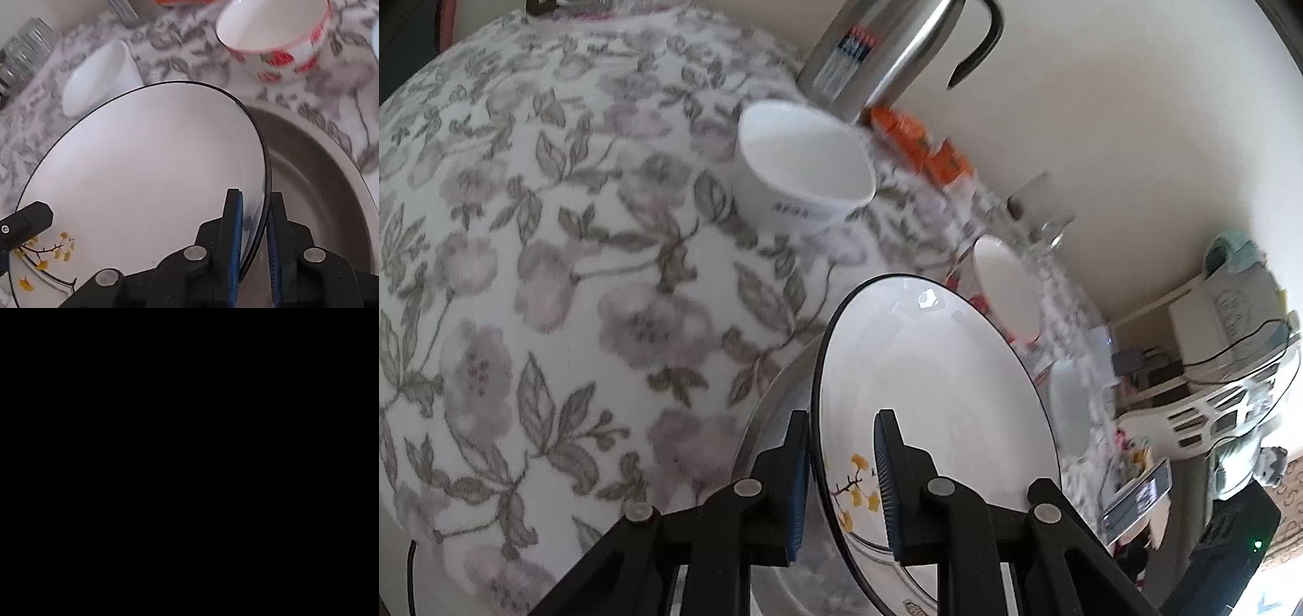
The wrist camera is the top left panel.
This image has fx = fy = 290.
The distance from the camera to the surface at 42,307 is 15 cm.
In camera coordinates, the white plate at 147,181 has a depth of 19 cm.
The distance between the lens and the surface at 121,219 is 19 cm.
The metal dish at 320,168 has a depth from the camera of 16 cm.
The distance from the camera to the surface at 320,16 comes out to 23 cm.
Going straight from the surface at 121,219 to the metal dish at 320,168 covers 14 cm.
